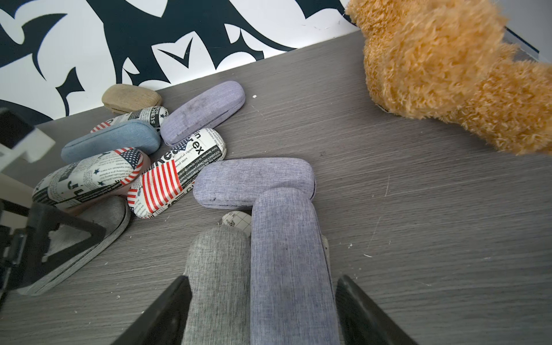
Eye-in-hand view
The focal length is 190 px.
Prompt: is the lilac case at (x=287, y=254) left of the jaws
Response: No.

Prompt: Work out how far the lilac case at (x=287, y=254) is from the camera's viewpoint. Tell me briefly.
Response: I'd estimate 15.5 cm.

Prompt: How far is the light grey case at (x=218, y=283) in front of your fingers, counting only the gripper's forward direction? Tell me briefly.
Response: 3.8 cm in the pointing direction.

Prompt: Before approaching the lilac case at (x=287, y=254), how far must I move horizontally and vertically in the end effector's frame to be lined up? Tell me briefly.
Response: Go 1.6 cm to the right and 3.5 cm down.

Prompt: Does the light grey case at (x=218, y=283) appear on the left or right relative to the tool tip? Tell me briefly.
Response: Left.

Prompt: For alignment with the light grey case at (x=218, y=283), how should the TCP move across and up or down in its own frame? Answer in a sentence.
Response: Move the gripper 3.8 cm to the left and 5.4 cm down.

